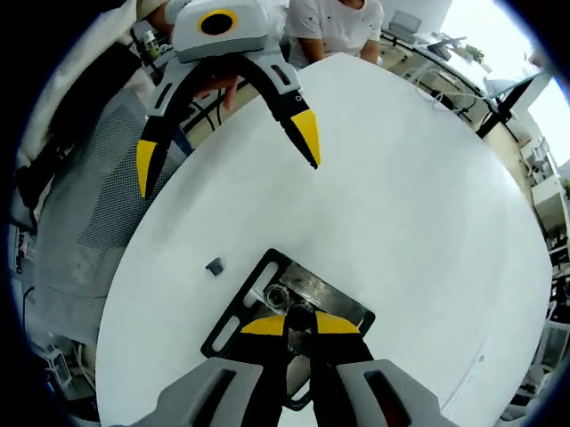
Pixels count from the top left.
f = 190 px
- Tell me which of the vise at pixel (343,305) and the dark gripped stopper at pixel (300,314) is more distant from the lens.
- It's the vise.
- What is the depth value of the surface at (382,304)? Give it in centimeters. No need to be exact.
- About 18cm.
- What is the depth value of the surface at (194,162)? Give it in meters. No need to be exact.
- Somewhere near 0.23m.
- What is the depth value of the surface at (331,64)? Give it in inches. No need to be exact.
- Around 12in.
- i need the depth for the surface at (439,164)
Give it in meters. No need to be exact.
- 0.24m.
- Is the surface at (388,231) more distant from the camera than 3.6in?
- Yes.
